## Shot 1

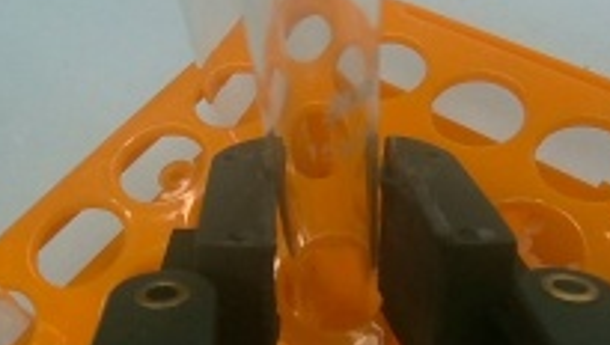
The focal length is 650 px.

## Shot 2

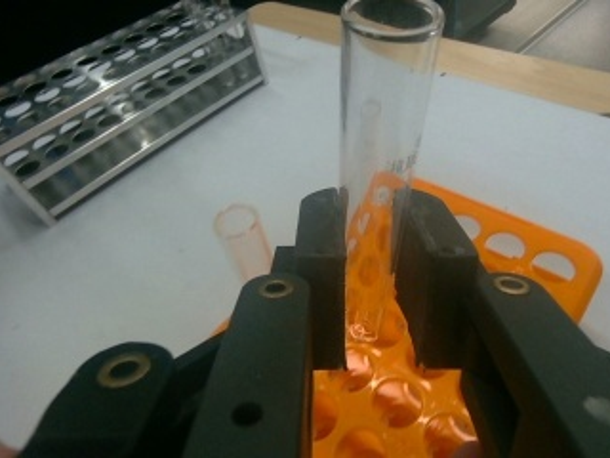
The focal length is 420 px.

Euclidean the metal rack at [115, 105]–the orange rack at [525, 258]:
32.7 centimeters
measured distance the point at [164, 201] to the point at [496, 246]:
25.2 centimeters
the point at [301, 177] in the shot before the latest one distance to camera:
8.3 centimeters
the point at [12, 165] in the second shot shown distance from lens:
31.2 centimeters
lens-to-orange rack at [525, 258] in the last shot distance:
18.1 centimeters
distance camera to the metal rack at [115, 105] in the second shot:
35.1 centimeters
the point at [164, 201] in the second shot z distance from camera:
33.9 centimeters
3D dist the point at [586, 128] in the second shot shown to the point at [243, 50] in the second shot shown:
30.6 centimeters
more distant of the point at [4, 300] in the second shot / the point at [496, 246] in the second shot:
the point at [4, 300] in the second shot
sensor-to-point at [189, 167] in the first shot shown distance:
13.1 centimeters
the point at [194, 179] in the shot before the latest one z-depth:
12.7 centimeters
